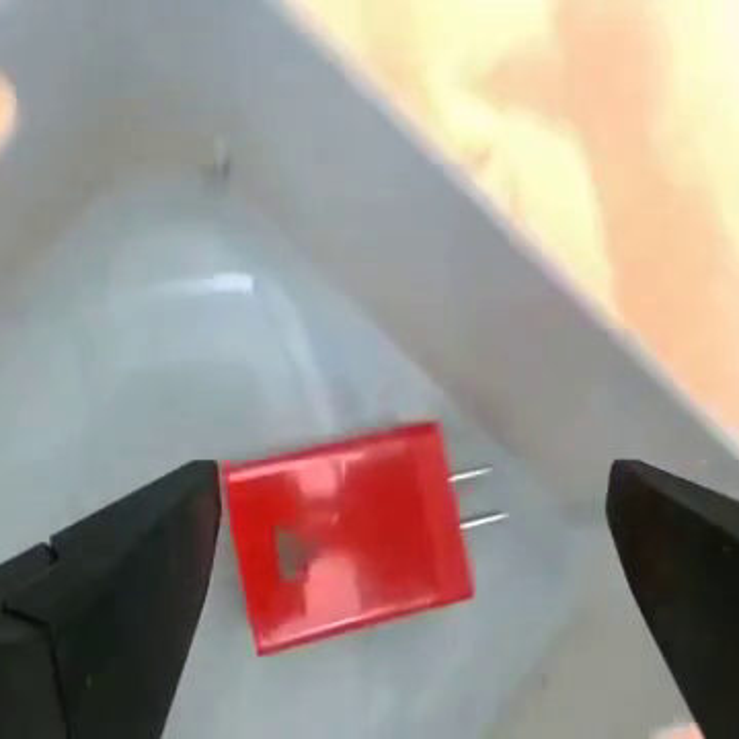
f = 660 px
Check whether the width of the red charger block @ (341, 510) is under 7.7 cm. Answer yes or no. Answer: yes
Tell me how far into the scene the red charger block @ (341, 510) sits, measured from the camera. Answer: ~15.8 cm
